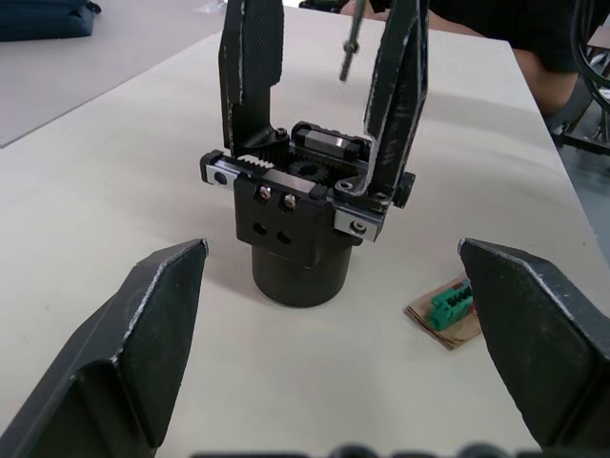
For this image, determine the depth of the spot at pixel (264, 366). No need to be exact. Maybe 15 centimetres.
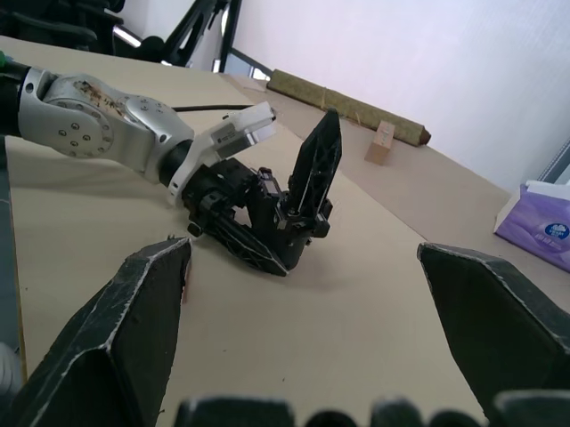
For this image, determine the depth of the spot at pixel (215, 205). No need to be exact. Maybe 28 centimetres.
